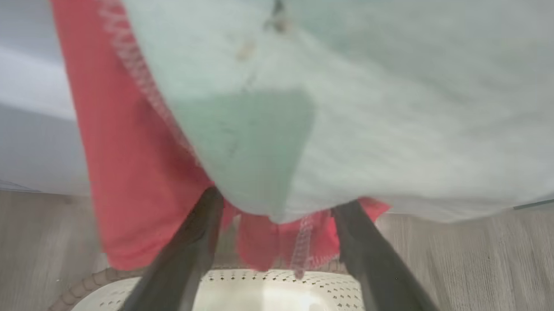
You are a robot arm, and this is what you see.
The estimated distance from the surface at 213,301 to the surface at 7,276 is 9.8 in.
The surface at 7,276 appears at a camera distance of 12.6 in.
The picture puts the surface at 1,139 at a depth of 6.2 in.
The distance from the camera to the surface at 106,302 is 9.4 in.
